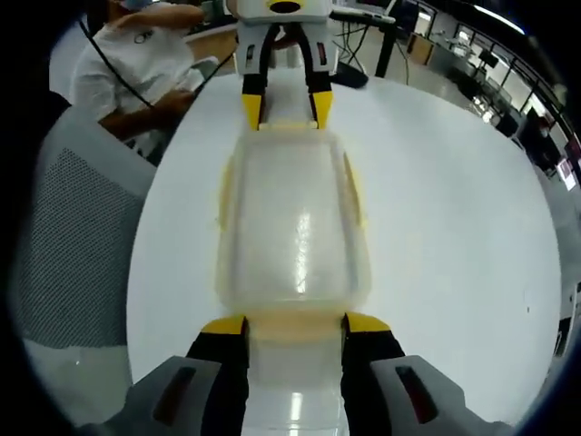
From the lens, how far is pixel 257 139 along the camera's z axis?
19.7 centimetres

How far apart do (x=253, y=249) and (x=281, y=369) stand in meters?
0.101

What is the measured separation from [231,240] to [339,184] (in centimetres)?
10.2

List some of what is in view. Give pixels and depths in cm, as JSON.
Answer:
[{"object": "container", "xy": [295, 227], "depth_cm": 14.8}]

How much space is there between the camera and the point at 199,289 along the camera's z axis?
5.78 inches

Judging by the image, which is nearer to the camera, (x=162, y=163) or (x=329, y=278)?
(x=329, y=278)

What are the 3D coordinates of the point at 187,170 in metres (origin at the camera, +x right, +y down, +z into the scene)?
(-0.124, -0.063, 0.195)

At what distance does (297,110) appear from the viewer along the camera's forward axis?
0.764 ft

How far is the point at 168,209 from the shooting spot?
176 mm

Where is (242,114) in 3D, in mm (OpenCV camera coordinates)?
(-70, -152, 231)

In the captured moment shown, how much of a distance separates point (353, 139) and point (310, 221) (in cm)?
13.2

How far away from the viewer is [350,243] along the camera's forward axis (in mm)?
150

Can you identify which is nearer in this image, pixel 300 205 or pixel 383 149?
pixel 300 205

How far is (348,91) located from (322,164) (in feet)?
0.634

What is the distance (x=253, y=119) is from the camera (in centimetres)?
18.2

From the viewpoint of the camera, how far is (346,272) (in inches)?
5.41

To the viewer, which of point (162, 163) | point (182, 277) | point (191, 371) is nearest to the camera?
point (191, 371)

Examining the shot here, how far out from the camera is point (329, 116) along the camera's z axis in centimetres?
22.8
